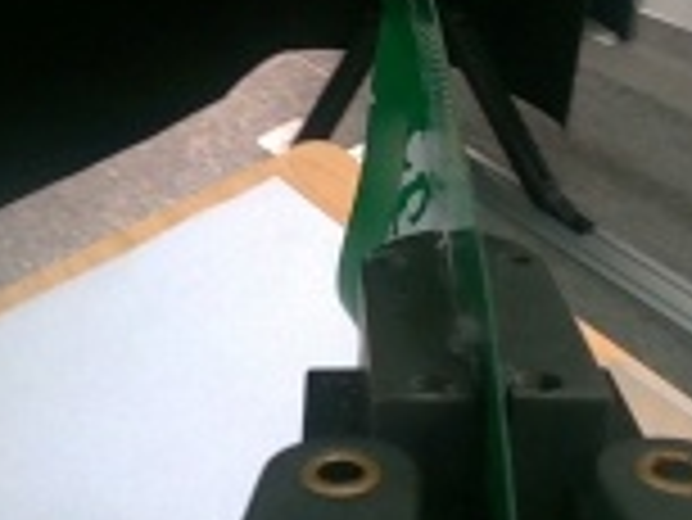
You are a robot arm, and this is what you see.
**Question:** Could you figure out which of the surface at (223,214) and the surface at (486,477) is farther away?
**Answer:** surface at (223,214)

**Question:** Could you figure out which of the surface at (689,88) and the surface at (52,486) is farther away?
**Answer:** surface at (689,88)

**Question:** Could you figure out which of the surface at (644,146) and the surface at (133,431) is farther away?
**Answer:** surface at (644,146)

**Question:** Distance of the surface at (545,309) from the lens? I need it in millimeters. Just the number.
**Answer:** 96

